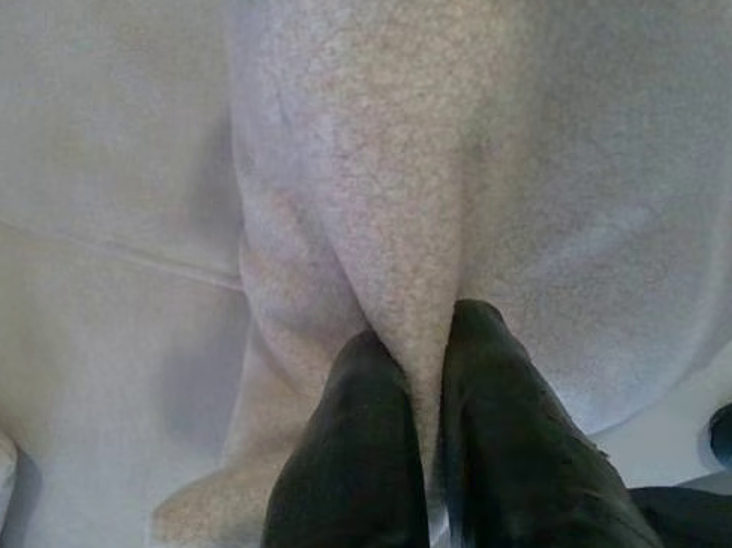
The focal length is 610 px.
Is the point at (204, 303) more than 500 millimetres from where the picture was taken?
No.
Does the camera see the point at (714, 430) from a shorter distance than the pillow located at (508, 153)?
No.
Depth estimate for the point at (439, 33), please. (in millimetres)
73
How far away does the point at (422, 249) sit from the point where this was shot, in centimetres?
7.5
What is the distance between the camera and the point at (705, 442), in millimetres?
604
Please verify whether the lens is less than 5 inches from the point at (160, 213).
No.
